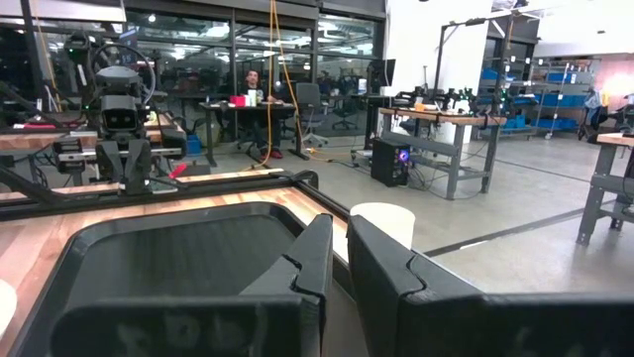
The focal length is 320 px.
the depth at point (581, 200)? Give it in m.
3.55
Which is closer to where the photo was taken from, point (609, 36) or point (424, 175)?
point (424, 175)
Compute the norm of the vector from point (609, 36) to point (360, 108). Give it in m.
4.33
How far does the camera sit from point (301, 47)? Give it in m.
4.91
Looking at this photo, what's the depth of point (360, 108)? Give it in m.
5.63
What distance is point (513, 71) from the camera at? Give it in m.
6.01
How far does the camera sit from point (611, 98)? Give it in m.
5.60
